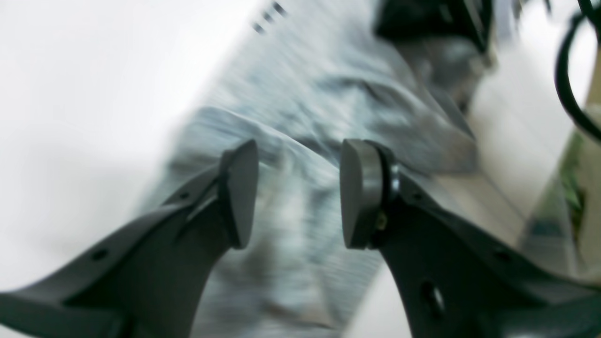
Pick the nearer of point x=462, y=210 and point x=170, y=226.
Point x=170, y=226.
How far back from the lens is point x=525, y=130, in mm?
About 256 millimetres.
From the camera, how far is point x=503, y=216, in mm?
About 256 millimetres.
